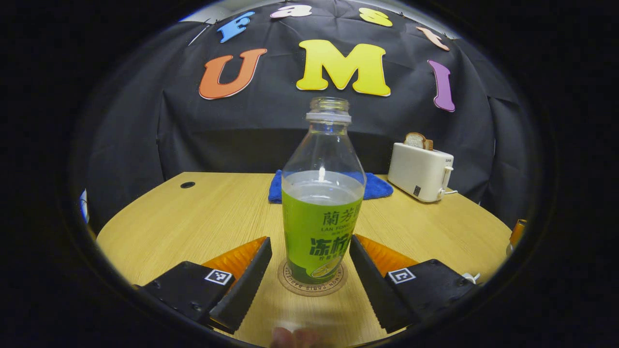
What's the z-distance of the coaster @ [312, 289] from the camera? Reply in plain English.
The coaster @ [312, 289] is at a depth of 0.121 metres.

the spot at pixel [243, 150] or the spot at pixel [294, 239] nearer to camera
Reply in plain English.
Comparing the spot at pixel [243, 150] and the spot at pixel [294, 239], the smaller distance from the camera belongs to the spot at pixel [294, 239].

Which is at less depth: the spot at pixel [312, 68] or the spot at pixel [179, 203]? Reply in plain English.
Weighing the spot at pixel [312, 68] against the spot at pixel [179, 203] for camera distance, the nearer is the spot at pixel [179, 203].

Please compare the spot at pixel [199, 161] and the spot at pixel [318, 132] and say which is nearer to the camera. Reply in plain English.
When the spot at pixel [199, 161] and the spot at pixel [318, 132] are compared by distance to the camera, the closer is the spot at pixel [318, 132].

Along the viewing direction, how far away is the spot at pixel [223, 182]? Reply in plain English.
The camera is separated from the spot at pixel [223, 182] by 0.415 metres.

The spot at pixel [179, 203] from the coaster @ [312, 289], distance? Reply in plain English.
The 3D distance between the spot at pixel [179, 203] and the coaster @ [312, 289] comes to 0.355 metres.

